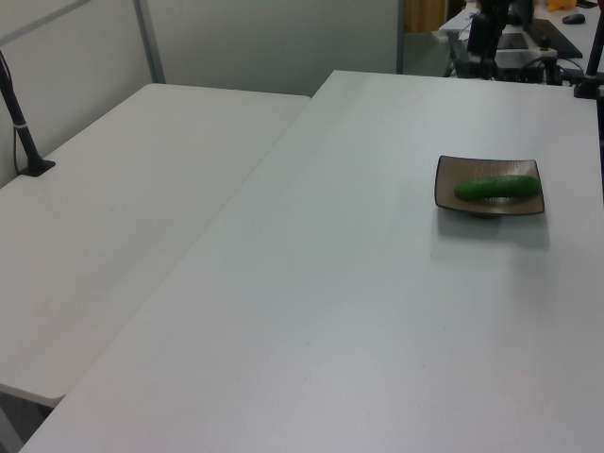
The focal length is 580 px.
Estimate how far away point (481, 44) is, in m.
0.926
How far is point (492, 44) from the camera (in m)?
1.032
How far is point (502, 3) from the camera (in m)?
0.917
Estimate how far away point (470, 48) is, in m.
0.940
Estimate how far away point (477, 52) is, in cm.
93.5
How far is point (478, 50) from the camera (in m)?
0.935
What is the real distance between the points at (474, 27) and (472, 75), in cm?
8.8
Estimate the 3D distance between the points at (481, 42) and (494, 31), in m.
0.041
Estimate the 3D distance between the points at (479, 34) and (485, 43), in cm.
3.3
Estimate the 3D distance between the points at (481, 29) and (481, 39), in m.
0.015
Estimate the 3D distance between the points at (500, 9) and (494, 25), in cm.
4.3
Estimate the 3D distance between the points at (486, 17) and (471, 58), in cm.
6.8
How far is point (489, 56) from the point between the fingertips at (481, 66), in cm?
4.4
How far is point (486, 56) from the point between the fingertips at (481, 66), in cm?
4.4
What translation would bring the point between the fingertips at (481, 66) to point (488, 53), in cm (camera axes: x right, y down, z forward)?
2.0, -3.1, 2.6
